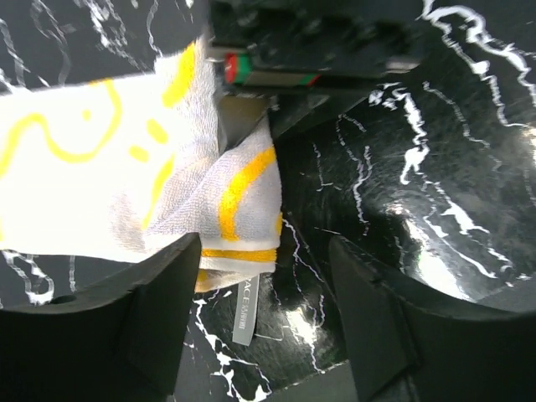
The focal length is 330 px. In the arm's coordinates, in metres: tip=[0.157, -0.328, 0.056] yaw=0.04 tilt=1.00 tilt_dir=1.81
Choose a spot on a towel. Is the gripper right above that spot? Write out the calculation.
Towel: pixel (114, 171)
Where the gripper would land: (277, 245)
Offset right in the picture ≈ -0.125 m
Offset up in the picture ≈ 0.049 m
Picture right, in the arm's axes = (cos(yaw), sin(yaw)) = (cos(0.04), sin(0.04)) = (0.999, 0.040)
Picture up, in the arm's axes = (-sin(yaw), cos(yaw)) = (-0.040, 0.999)
Move = offset right × picture right + offset up × picture up = -0.125 × (0.999, 0.040) + 0.049 × (-0.040, 0.999) = (-0.127, 0.044) m
New position = tip + move = (0.157, -0.328) + (-0.127, 0.044) = (0.030, -0.284) m
Distance to move = √((-0.127)² + 0.044²) = 0.134 m
Lined up (within 0.02 m)? 0.134 ≥ 0.02, so no
